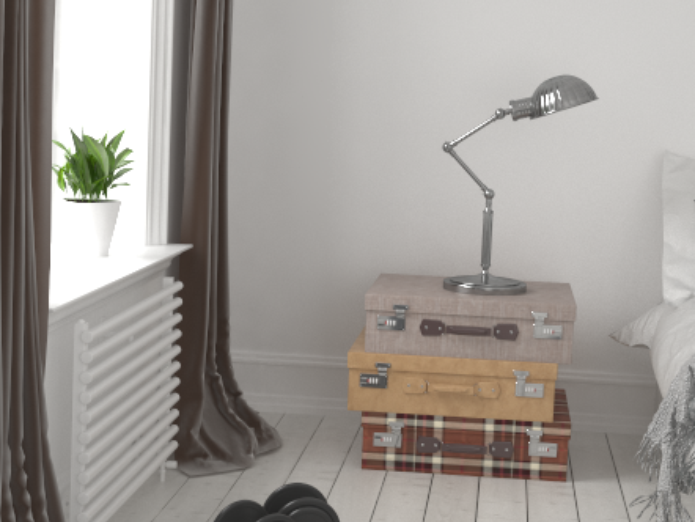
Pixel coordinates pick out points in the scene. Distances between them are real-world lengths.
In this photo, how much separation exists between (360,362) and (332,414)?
787 millimetres

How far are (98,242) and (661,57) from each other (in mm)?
2095

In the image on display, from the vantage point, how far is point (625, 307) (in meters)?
4.92

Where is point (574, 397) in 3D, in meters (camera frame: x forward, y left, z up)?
(4.97, -0.81, -0.48)

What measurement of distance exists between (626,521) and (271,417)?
1.53 m

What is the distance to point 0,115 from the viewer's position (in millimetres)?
2629

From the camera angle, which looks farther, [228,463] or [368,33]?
[368,33]

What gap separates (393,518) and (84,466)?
37.8 inches

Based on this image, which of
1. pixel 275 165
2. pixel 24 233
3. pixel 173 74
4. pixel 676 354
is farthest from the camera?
pixel 275 165

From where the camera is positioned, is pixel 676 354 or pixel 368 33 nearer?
pixel 676 354

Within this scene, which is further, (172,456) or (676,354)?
(172,456)

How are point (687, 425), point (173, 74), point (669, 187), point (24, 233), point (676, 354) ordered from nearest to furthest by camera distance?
point (24, 233)
point (687, 425)
point (676, 354)
point (173, 74)
point (669, 187)

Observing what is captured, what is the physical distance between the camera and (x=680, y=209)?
4569 millimetres

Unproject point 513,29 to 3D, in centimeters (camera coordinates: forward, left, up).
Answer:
(485, -58, 81)

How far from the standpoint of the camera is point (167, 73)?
13.9 feet

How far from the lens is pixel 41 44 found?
2841 millimetres

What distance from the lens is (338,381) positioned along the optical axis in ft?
16.6

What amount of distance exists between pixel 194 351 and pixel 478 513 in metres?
1.03

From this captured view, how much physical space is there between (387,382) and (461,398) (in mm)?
233

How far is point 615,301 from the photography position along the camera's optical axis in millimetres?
4919

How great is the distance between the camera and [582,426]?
4961 millimetres

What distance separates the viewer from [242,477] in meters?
4.24

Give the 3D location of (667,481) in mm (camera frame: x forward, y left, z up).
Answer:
(3384, -779, -537)
